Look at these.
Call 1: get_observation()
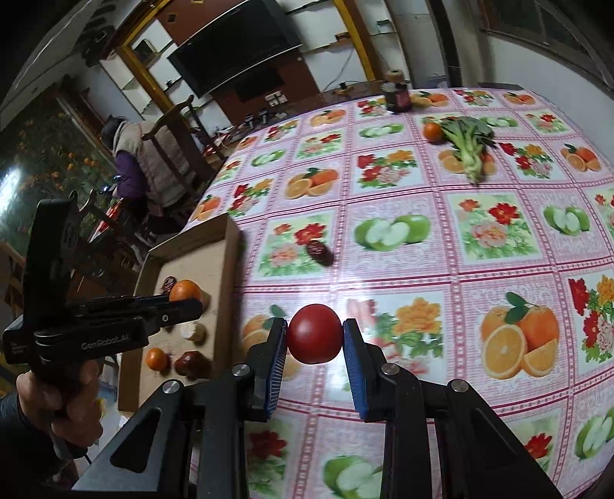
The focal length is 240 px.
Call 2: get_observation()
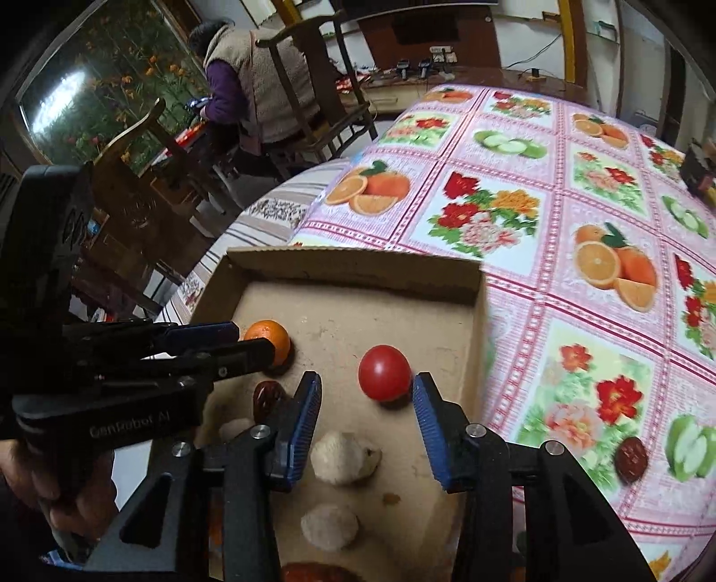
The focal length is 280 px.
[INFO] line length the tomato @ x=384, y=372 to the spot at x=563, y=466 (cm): 10
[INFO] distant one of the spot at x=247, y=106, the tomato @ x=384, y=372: spot at x=247, y=106
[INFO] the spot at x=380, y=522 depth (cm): 13
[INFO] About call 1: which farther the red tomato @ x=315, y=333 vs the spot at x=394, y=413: red tomato @ x=315, y=333
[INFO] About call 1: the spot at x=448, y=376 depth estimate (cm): 15
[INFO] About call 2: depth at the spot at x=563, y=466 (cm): 6
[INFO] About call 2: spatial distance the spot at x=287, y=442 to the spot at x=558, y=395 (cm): 15
